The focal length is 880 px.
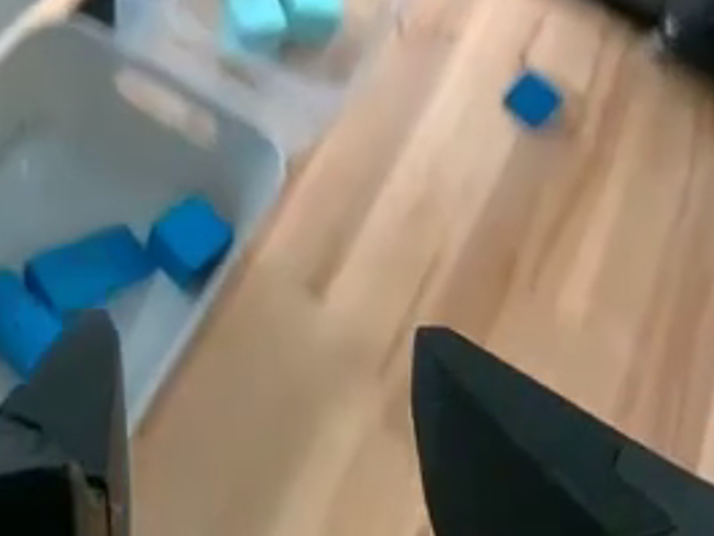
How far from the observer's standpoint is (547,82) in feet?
1.864

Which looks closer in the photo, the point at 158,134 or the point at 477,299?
the point at 158,134

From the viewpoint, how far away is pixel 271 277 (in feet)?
1.510

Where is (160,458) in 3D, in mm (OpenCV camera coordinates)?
(-91, 87, 400)

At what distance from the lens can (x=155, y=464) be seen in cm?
39.9

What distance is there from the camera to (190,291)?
0.433 meters

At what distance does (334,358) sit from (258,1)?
0.688ft

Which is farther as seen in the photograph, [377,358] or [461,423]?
[377,358]

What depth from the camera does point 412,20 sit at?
0.578 m

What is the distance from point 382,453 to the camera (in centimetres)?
44.0

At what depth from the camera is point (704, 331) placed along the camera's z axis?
1.788 ft

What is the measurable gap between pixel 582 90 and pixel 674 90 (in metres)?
0.076

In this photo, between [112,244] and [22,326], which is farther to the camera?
[112,244]

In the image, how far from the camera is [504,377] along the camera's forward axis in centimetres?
9.0

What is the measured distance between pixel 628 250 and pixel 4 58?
376 millimetres

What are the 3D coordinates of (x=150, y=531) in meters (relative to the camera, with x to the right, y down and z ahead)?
(-0.092, 0.116, 0.386)

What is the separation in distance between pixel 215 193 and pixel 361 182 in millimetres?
101

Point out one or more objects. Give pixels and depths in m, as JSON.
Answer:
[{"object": "blue cube", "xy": [534, 101], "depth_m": 0.567}]
